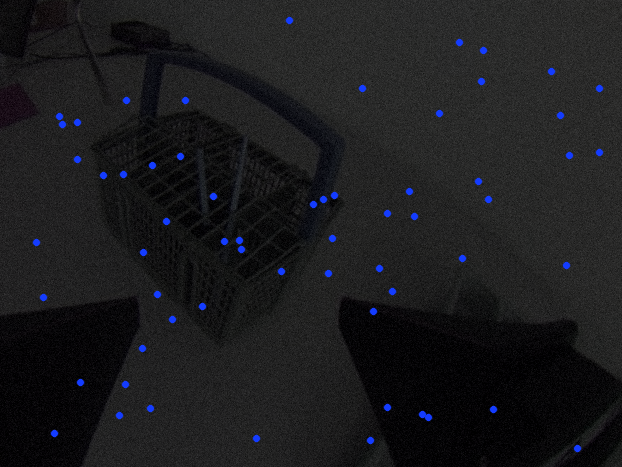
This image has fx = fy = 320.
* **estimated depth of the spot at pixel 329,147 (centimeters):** 20.2
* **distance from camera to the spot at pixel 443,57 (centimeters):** 54.3
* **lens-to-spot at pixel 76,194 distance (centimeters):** 34.6
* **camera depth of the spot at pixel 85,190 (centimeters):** 35.9
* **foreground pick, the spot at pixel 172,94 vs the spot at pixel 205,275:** spot at pixel 205,275
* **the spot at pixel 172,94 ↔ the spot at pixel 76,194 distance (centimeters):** 38.2
